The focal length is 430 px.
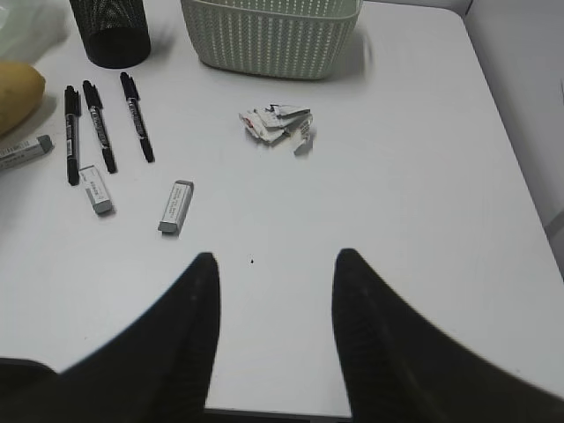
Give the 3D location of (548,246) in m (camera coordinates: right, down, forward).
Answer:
(0.241, 0.046, 0.397)

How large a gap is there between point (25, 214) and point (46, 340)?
11.9 cm

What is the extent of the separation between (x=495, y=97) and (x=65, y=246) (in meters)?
0.510

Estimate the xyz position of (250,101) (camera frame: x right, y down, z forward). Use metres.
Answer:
(-0.038, -0.106, 0.489)

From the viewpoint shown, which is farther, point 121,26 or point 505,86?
point 505,86

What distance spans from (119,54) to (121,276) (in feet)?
0.899

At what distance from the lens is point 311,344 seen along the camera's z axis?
0.326m

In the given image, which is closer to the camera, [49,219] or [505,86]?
[49,219]

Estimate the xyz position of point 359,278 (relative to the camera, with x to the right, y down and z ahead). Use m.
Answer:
(0.018, 0.019, 0.101)

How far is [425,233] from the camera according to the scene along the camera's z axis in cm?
39.5

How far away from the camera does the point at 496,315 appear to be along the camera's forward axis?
352mm

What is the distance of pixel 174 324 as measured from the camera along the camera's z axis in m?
0.081

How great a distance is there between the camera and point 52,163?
412 mm

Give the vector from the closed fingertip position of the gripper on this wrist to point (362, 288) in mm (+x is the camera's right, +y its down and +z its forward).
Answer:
(19, -5, -25)

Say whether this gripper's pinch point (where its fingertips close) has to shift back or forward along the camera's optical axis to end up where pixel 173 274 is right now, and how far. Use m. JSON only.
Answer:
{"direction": "forward", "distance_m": 0.231}

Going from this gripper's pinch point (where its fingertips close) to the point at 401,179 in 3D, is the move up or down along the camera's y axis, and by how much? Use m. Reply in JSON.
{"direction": "up", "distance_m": 0.041}

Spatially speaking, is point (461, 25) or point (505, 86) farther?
point (461, 25)

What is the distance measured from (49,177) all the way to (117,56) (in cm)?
17.1

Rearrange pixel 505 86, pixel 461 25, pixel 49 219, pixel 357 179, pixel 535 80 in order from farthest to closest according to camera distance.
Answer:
pixel 461 25 > pixel 505 86 > pixel 535 80 > pixel 357 179 > pixel 49 219

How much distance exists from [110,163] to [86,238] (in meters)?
0.080

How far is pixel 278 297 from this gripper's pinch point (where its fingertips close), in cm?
23.2

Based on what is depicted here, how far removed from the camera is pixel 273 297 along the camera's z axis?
0.346 m

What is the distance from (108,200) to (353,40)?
1.247 feet

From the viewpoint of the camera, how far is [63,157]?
16.44 inches

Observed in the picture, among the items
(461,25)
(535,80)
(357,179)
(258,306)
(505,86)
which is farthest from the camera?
(461,25)

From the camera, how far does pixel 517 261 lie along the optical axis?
38.4cm

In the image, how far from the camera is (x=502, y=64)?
0.542 metres
